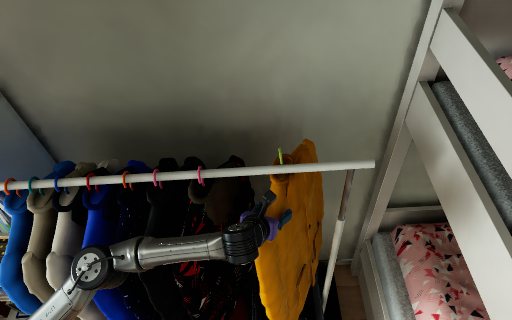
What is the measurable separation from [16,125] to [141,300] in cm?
73.0

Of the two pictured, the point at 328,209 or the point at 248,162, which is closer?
the point at 248,162

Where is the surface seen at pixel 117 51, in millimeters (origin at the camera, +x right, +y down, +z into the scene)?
(-410, -321, 1037)

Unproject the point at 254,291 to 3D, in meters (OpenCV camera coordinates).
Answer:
(-0.007, 0.633, 1.689)

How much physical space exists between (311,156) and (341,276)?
4.262 ft

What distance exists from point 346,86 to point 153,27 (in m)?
0.621

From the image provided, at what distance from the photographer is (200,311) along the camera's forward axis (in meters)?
1.103

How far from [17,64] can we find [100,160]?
0.461 m

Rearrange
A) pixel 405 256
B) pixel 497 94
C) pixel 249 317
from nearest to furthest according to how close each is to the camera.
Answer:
pixel 497 94
pixel 405 256
pixel 249 317

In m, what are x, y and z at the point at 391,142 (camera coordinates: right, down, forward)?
(0.493, -0.064, 1.275)

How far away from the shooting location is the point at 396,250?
1610 millimetres

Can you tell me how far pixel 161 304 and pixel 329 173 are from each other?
84.1 centimetres

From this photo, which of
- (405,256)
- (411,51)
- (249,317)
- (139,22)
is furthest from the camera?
(249,317)

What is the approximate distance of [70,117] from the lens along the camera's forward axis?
1.230 meters

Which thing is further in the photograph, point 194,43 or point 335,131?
point 335,131

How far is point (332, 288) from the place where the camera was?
1.949 m

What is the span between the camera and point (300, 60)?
3.516 feet

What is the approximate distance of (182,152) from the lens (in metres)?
1.379

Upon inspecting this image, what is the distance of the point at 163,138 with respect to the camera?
1.318 metres

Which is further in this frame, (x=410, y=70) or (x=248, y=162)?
(x=248, y=162)

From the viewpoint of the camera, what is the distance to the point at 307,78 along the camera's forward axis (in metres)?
1.123

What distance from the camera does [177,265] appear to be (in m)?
0.902

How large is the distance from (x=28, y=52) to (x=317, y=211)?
1075 mm
